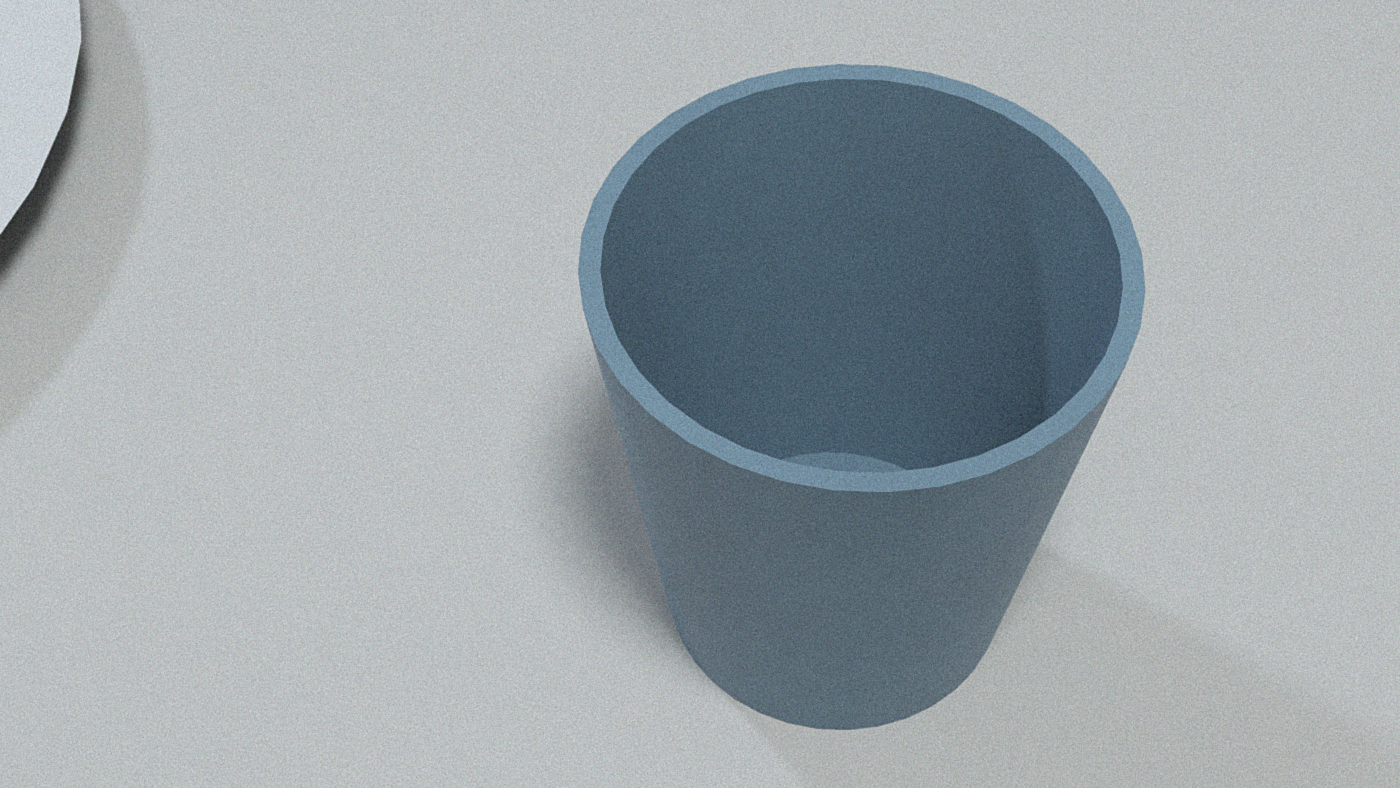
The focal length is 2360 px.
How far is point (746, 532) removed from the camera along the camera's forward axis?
0.310 m

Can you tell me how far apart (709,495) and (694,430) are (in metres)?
0.012

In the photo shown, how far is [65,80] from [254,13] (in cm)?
4.7

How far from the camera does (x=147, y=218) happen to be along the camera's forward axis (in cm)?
42.6

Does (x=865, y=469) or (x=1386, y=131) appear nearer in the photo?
(x=865, y=469)

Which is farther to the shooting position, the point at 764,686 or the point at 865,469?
the point at 865,469

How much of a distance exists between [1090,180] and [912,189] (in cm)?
3.3

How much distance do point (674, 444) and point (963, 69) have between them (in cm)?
17.2

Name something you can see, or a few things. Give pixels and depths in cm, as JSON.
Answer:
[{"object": "cup", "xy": [853, 349], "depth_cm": 37.3}]

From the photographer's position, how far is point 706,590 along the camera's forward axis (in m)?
0.335

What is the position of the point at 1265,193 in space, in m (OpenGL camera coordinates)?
(0.103, 0.036, -0.430)

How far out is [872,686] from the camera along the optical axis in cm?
34.7

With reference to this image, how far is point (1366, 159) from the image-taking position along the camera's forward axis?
43.5 centimetres

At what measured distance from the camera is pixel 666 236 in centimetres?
34.0

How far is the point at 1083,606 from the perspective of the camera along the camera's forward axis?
14.76 inches

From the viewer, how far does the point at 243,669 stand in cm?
36.7

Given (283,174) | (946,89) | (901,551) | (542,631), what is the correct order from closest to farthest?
(901,551), (946,89), (542,631), (283,174)

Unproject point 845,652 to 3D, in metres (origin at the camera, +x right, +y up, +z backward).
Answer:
(0.021, -0.037, -0.335)
